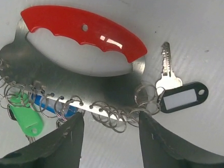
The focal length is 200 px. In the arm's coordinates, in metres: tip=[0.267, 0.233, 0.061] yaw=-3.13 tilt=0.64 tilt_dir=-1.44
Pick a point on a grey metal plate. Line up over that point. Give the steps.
Grey metal plate: pixel (102, 88)
Where the gripper would land: (116, 99)
Error right in the image ≈ -0.013 m
Error up in the image ≈ 0.011 m
Image right, in the arm's axes = (cos(yaw), sin(yaw)) = (cos(-3.13), sin(-3.13)) = (-1.000, -0.012)
Image up, in the arm's axes = (-sin(yaw), cos(yaw)) = (0.012, -1.000)
Move = error right · image right + error up · image up = -0.013 · (-1.000, -0.012) + 0.011 · (0.012, -1.000) = (0.013, -0.011) m
New position = tip + move = (0.267, 0.233) + (0.013, -0.011) = (0.280, 0.222) m
Length of the move = √(0.013² + (-0.011)²) = 0.017 m
Lined up before moving (within 0.02 m)? 0.017 < 0.02, so yes
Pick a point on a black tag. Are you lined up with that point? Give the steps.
Black tag: pixel (183, 97)
Where the gripper would land: (116, 99)
Error right in the image ≈ 0.064 m
Error up in the image ≈ 0.003 m
Image right, in the arm's axes = (cos(yaw), sin(yaw)) = (cos(-3.13), sin(-3.13)) = (-1.000, -0.012)
Image up, in the arm's axes = (-sin(yaw), cos(yaw)) = (0.012, -1.000)
Move = error right · image right + error up · image up = 0.064 · (-1.000, -0.012) + 0.003 · (0.012, -1.000) = (-0.064, -0.004) m
New position = tip + move = (0.267, 0.233) + (-0.064, -0.004) = (0.203, 0.229) m
Length of the move = √((-0.064)² + (-0.004)²) = 0.064 m
Lined up (within 0.02 m)? 0.064 ≥ 0.02, so no
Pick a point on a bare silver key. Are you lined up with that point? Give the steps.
Bare silver key: pixel (168, 70)
Where the gripper would land: (116, 99)
Error right in the image ≈ 0.049 m
Error up in the image ≈ 0.028 m
Image right, in the arm's axes = (cos(yaw), sin(yaw)) = (cos(-3.13), sin(-3.13)) = (-1.000, -0.012)
Image up, in the arm's axes = (-sin(yaw), cos(yaw)) = (0.012, -1.000)
Move = error right · image right + error up · image up = 0.049 · (-1.000, -0.012) + 0.028 · (0.012, -1.000) = (-0.049, -0.029) m
New position = tip + move = (0.267, 0.233) + (-0.049, -0.029) = (0.218, 0.204) m
Length of the move = √((-0.049)² + (-0.029)²) = 0.057 m
Lined up (within 0.02 m)? 0.057 ≥ 0.02, so no
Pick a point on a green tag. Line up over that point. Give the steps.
Green tag: pixel (29, 118)
Where the gripper would land: (116, 99)
Error right in the image ≈ -0.089 m
Error up in the image ≈ -0.021 m
Image right, in the arm's axes = (cos(yaw), sin(yaw)) = (cos(-3.13), sin(-3.13)) = (-1.000, -0.012)
Image up, in the arm's axes = (-sin(yaw), cos(yaw)) = (0.012, -1.000)
Move = error right · image right + error up · image up = -0.089 · (-1.000, -0.012) + (-0.021) · (0.012, -1.000) = (0.089, 0.022) m
New position = tip + move = (0.267, 0.233) + (0.089, 0.022) = (0.356, 0.255) m
Length of the move = √(0.089² + 0.022²) = 0.092 m
Lined up before moving (within 0.02 m)? 0.092 ≥ 0.02, so no
